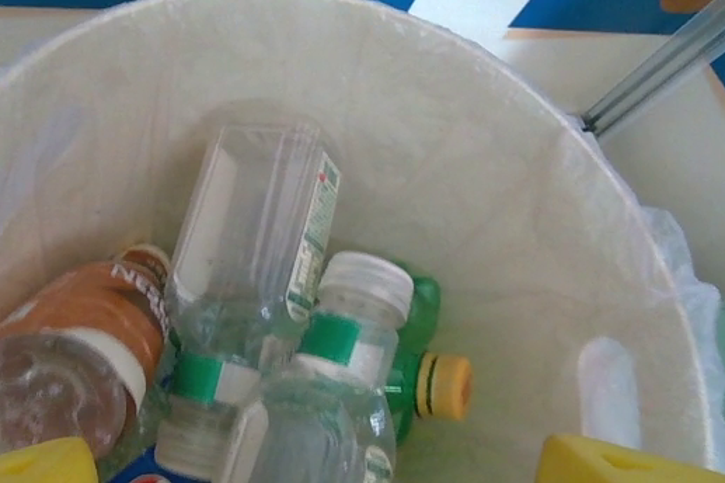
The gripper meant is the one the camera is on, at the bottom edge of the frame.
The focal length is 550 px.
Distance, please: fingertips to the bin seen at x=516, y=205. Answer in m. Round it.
That's about 0.21 metres.
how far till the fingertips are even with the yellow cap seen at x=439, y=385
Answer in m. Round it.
Roughly 0.13 metres.
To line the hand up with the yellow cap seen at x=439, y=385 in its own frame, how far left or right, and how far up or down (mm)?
The sideways and vertical offset from the gripper's axis to the yellow cap seen at x=439, y=385 is 57 millimetres to the right and 86 millimetres down.
